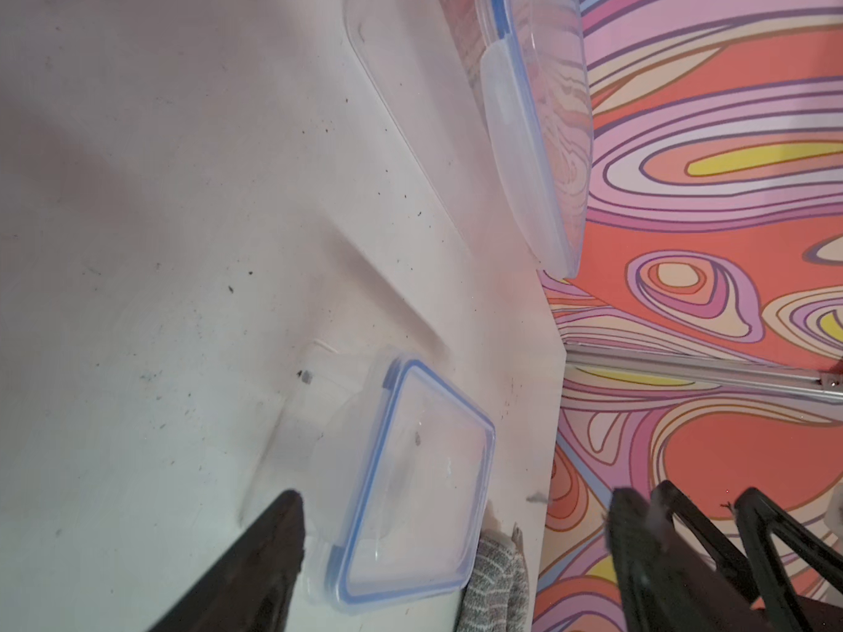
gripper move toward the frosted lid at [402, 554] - Left 2.3 cm, down 8.5 cm, forward 4.3 cm
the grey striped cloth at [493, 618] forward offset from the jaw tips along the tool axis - 14.2 cm
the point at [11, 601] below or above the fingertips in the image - Below
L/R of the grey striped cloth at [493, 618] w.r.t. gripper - Right
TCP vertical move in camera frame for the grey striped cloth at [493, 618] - Down
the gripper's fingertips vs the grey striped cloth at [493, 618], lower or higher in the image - Higher
